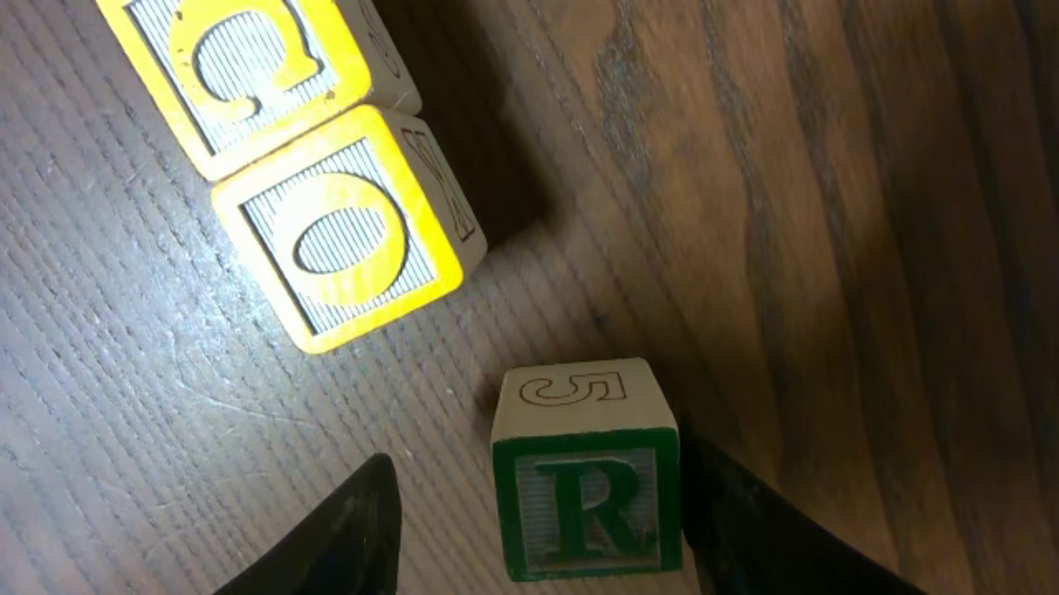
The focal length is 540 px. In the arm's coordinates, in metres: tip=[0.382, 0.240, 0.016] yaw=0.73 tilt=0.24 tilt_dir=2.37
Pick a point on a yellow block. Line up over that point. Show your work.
Yellow block: pixel (255, 66)
Going straight down, the gripper lands at: (522, 492)
Gap right in the image ~ -0.037 m
Gap up in the image ~ 0.069 m
Image right, in the arm's axes = (cos(yaw), sin(yaw)) = (cos(0.73), sin(0.73)) = (0.745, 0.667)
Image up, in the arm's axes = (-sin(yaw), cos(yaw)) = (-0.667, 0.745)
Move = gap right * image right + gap up * image up = -0.037 * (0.745, 0.667) + 0.069 * (-0.667, 0.745) = (-0.074, 0.027) m
Goal = tip + move = (0.382, 0.240) + (-0.074, 0.027) = (0.308, 0.267) m
Length of the move = sqrt((-0.074)**2 + 0.027**2) = 0.079 m
Lined up before moving (within 0.02 m)? 0.079 >= 0.02, so no
